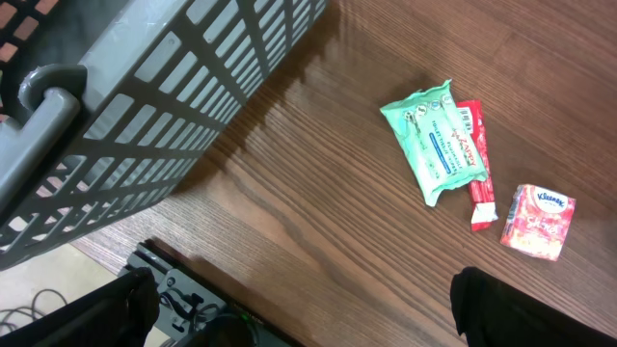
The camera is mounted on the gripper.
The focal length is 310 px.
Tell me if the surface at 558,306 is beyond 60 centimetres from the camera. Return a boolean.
False
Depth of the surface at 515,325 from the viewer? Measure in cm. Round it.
About 7 centimetres.
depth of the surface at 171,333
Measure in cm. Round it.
35 centimetres.
